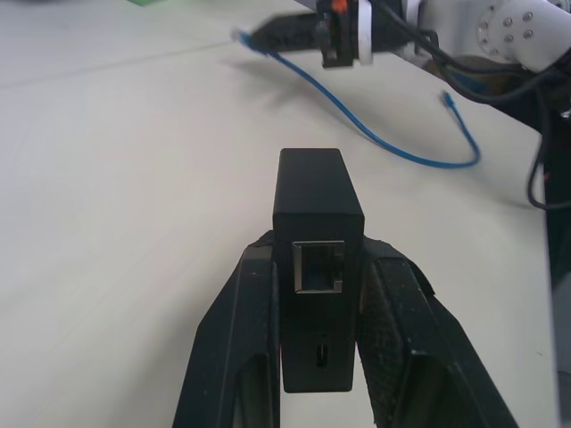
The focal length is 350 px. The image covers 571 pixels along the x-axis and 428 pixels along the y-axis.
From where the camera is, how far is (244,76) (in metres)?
0.359

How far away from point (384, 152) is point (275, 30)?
154 millimetres

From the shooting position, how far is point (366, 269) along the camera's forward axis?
0.251 ft

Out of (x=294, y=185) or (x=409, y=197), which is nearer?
(x=294, y=185)

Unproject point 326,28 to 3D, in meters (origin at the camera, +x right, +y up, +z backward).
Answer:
(0.032, 0.150, -0.280)

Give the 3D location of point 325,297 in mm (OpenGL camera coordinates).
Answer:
(9, -19, -80)

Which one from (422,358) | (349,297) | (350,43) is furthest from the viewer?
(350,43)

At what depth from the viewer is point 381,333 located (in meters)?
0.068

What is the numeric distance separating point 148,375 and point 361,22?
0.920 ft

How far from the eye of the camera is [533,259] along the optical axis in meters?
0.292

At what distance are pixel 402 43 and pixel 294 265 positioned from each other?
270 mm

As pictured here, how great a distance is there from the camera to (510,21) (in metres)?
0.263

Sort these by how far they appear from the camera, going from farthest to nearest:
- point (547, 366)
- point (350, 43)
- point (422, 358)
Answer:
1. point (350, 43)
2. point (547, 366)
3. point (422, 358)

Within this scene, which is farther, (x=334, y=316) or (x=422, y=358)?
(x=334, y=316)

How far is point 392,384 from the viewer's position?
0.209ft

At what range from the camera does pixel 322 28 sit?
0.280 m

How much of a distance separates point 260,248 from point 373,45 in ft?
0.857

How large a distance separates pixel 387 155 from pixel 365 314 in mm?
286

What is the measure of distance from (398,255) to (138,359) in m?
0.131

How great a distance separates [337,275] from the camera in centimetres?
7.8

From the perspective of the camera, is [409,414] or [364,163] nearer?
[409,414]

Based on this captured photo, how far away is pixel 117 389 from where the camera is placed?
145 mm

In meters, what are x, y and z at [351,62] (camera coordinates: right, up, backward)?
(0.057, 0.134, -0.307)
